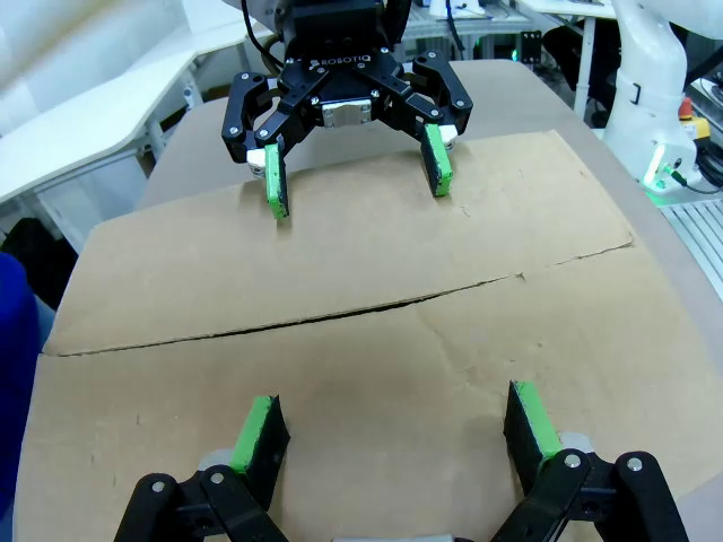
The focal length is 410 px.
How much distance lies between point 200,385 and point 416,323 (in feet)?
0.328

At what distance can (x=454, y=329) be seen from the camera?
0.172 meters

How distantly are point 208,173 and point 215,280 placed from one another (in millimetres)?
324

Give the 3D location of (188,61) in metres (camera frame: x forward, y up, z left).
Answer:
(0.930, 0.578, 0.465)

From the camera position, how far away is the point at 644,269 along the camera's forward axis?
6.85 inches

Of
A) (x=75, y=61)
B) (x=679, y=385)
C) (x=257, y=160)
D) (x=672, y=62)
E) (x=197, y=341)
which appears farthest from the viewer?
(x=75, y=61)

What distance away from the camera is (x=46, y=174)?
2.090 ft

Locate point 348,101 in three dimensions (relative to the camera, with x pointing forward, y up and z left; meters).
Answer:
(0.230, 0.105, 0.008)

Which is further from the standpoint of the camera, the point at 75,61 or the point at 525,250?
the point at 75,61

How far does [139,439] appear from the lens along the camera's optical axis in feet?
0.503

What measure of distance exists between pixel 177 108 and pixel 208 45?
0.923 meters

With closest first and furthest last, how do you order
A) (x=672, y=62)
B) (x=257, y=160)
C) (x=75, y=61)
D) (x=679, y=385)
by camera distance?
(x=679, y=385), (x=257, y=160), (x=672, y=62), (x=75, y=61)

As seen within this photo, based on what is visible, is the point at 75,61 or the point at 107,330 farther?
the point at 75,61

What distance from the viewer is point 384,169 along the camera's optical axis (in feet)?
0.820

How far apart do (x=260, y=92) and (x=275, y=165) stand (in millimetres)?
58

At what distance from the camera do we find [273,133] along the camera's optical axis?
8.64 inches

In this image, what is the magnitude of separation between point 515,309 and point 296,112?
16.2cm

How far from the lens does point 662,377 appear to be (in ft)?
0.444

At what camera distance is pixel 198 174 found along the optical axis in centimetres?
48.5

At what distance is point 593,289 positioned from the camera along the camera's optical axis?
173 mm

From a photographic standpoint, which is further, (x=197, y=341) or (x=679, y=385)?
(x=197, y=341)

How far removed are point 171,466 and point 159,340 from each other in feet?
0.230

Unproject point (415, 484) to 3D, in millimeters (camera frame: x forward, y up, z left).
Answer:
(127, -71, -18)
